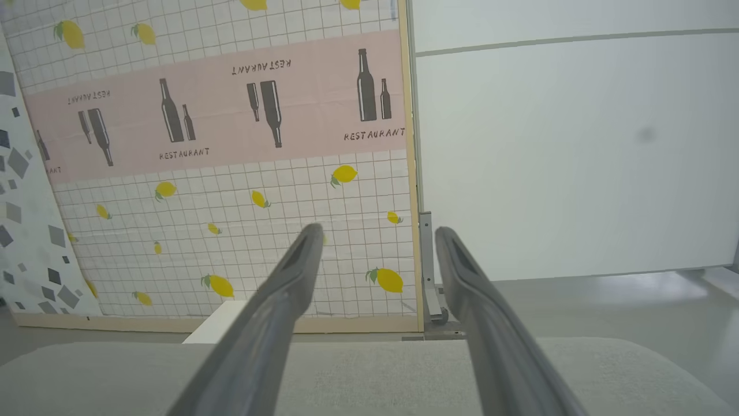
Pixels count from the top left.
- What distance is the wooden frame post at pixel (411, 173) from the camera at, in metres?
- ~0.835 m
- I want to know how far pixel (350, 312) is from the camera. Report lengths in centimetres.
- ~97.6 cm
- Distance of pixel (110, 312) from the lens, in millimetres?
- ~1109 mm
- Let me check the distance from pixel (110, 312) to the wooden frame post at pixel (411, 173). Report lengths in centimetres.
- ~131.5 cm
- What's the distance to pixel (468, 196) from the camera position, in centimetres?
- ~101.7 cm
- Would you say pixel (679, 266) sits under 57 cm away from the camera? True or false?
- false
